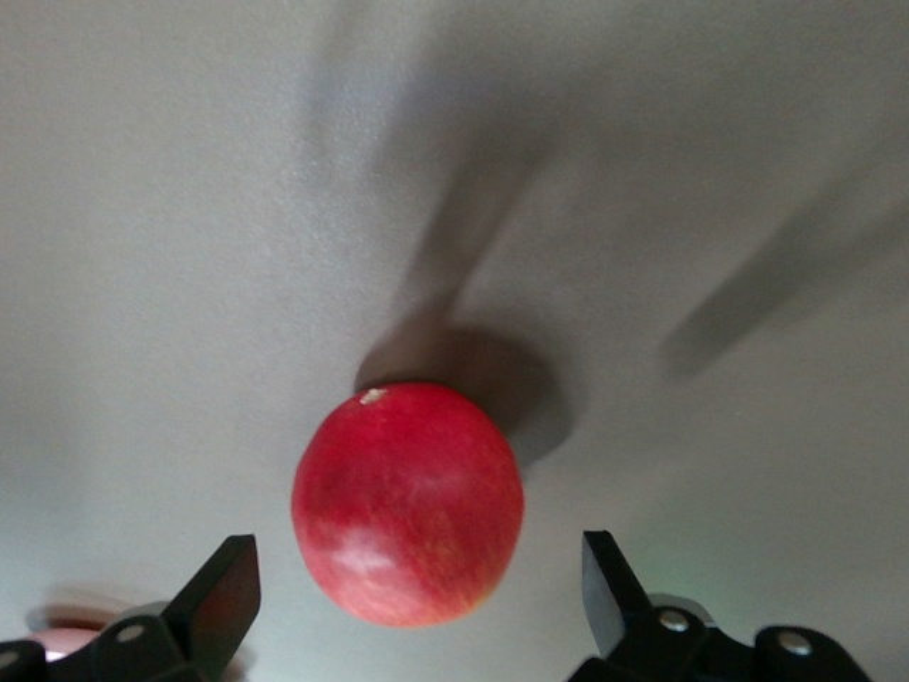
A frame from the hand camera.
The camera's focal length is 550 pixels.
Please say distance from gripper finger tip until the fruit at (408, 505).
Approximately 0.9 inches.
